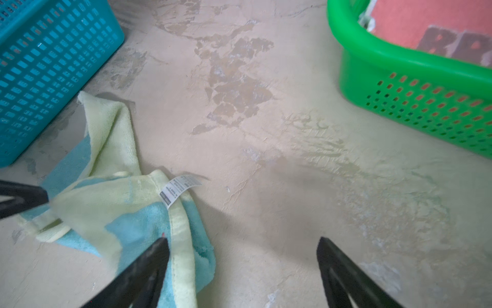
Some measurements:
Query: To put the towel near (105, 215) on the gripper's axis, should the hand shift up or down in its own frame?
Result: down
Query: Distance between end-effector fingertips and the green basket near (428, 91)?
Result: 170 mm
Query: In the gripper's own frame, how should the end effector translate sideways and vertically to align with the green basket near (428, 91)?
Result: 140 mm to the right and 67 mm up
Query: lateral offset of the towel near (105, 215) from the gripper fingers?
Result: 127 mm to the left
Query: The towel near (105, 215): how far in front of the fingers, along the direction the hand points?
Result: 59 mm
